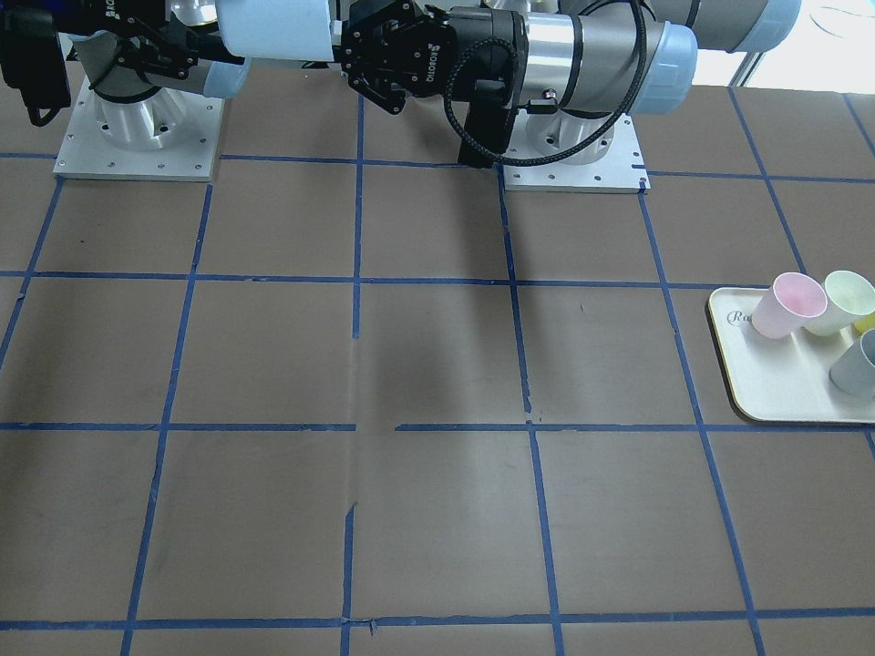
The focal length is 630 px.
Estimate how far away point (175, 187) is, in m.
1.044
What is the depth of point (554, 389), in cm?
89.8
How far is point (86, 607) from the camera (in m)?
0.727
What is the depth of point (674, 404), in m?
0.892
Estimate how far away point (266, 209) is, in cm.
103.3
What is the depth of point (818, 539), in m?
0.803
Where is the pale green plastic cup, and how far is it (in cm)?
(849, 294), 93.2 cm
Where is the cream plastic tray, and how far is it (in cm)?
(789, 378), 91.4 cm
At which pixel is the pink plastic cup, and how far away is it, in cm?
(792, 298), 93.6 cm
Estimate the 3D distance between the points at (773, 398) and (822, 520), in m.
0.171
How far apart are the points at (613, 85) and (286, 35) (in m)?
0.272
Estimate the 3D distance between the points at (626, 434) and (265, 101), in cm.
84.2
